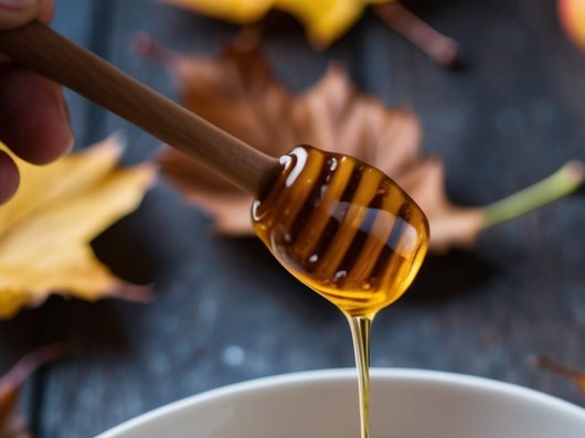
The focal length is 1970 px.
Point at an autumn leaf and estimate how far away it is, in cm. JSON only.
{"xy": [328, 129], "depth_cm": 56.3}
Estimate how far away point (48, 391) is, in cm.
52.8
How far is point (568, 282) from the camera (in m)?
0.56
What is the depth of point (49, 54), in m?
0.40
